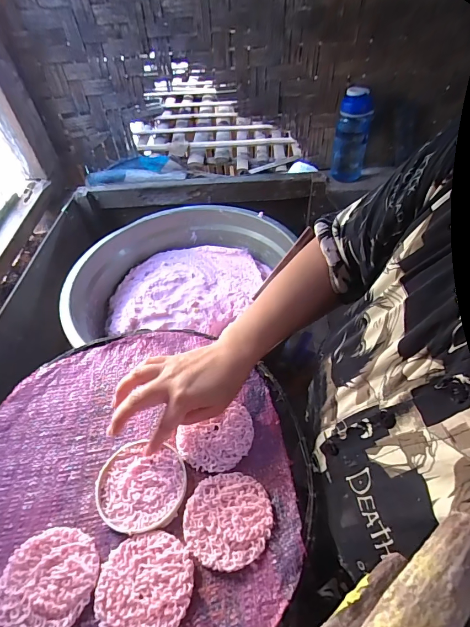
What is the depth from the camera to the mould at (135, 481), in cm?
36.5
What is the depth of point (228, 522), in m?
0.33
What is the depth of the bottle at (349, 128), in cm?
84.3
